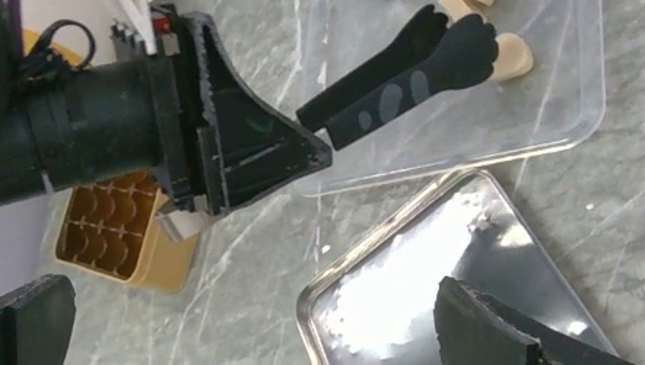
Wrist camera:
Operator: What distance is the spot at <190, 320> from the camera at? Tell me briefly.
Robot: It's roughly 59.0 centimeters from the lens.
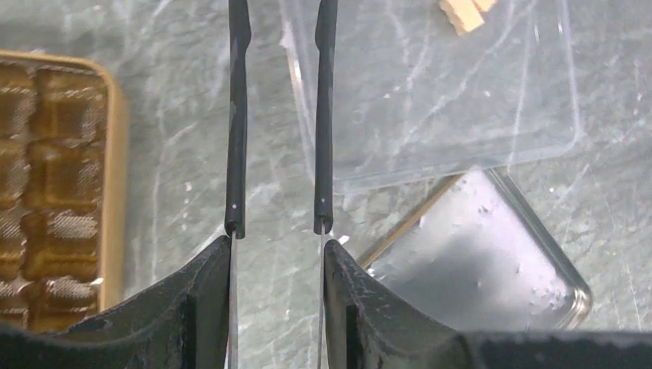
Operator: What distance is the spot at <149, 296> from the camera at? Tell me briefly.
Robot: It's roughly 8.9 centimeters from the lens.
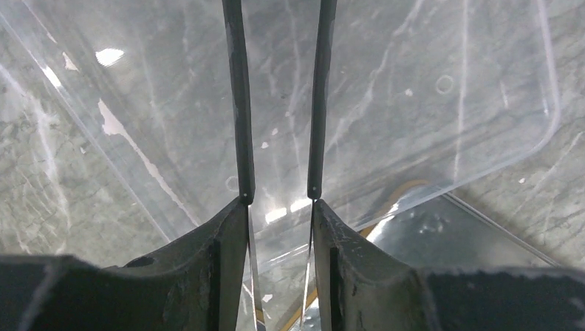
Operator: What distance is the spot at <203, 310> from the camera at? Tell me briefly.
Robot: It's roughly 7.6 centimeters from the lens.
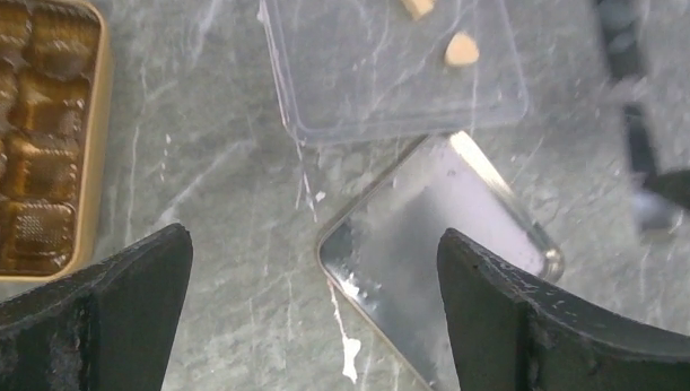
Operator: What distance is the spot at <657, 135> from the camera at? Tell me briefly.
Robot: It's roughly 55.6 centimeters from the lens.
